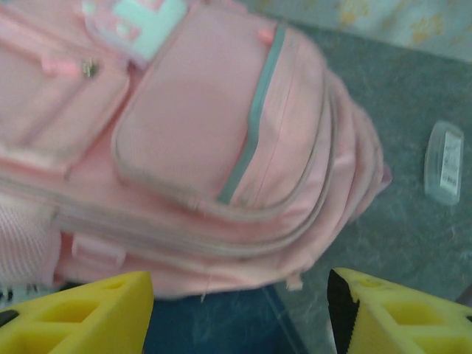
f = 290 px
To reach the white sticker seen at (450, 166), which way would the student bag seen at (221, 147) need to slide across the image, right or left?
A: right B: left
A
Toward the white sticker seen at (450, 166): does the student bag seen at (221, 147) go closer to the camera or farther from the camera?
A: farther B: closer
A
